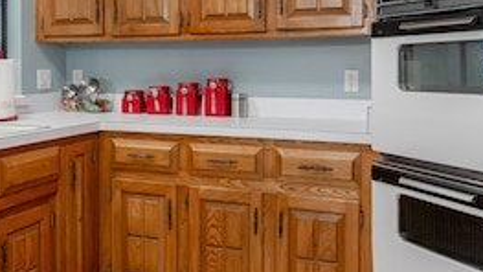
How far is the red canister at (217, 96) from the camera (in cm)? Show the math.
Endpoints: (217, 76), (217, 117)
Real span ≈ 21.8 cm
Span in the image = 117 - 76 = 41 px
Focal length ≈ 540 px
Depth = focal length × real span / span in the image = 540 × 21.8 / 41 = 287.1 cm
